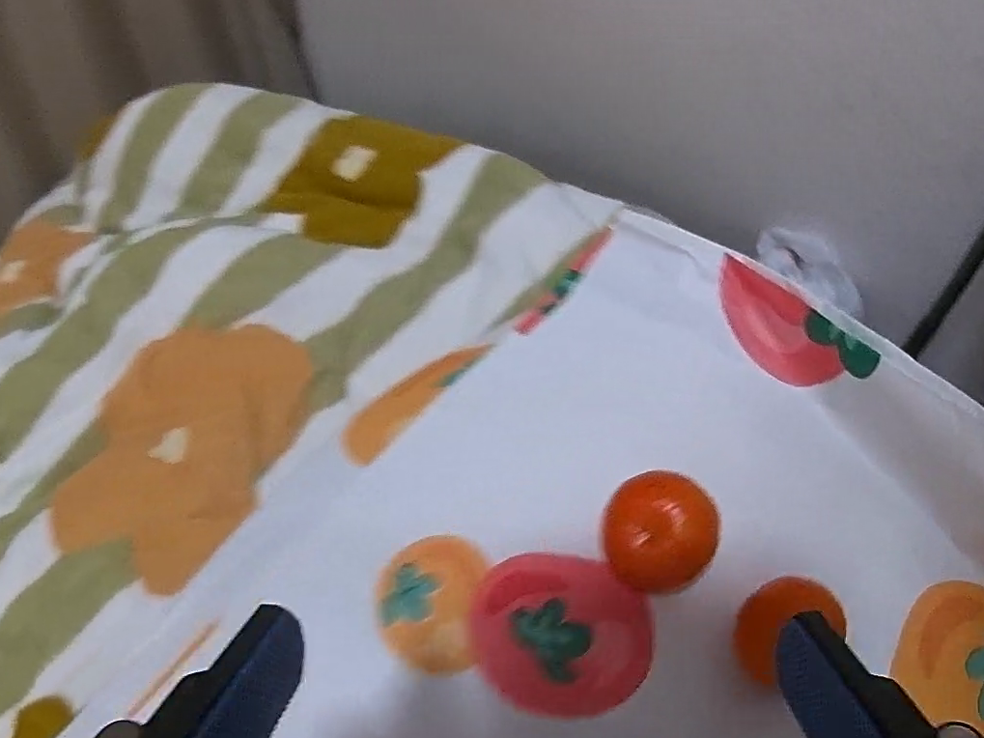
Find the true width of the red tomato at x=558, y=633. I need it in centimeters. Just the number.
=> 6.1
